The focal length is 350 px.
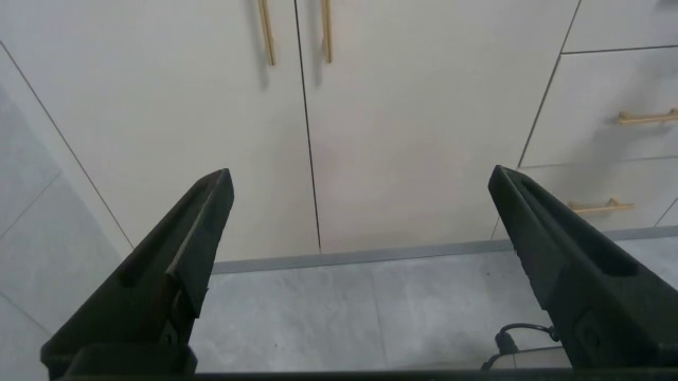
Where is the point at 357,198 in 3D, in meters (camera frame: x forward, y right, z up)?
(0.702, 0.044, -0.008)

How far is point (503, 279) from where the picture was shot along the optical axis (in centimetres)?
85.5

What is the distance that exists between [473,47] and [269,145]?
1.178ft

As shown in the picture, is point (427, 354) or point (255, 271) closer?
point (427, 354)

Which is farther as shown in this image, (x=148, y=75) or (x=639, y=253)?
(x=639, y=253)

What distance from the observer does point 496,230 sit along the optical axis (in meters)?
0.797

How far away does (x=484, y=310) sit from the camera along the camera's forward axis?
79.7 centimetres

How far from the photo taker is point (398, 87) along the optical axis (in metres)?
0.549

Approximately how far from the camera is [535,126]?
614 mm

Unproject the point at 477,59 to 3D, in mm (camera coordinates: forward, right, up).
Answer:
(527, 218, 207)

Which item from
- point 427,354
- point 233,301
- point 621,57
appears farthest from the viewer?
point 233,301

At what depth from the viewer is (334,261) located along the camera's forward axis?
902 millimetres

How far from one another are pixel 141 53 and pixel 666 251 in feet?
4.158

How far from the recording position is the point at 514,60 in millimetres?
533

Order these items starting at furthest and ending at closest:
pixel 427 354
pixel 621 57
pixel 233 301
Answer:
pixel 233 301, pixel 427 354, pixel 621 57

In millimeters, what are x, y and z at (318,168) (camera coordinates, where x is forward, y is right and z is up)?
(643, -32, 48)

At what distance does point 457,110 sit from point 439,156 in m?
0.094

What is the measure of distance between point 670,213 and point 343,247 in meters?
0.775

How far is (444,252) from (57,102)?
855 mm

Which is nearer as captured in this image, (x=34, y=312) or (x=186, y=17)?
(x=186, y=17)

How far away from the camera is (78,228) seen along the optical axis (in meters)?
0.641

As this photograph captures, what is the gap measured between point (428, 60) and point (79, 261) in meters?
0.711

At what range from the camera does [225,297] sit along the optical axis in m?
0.848
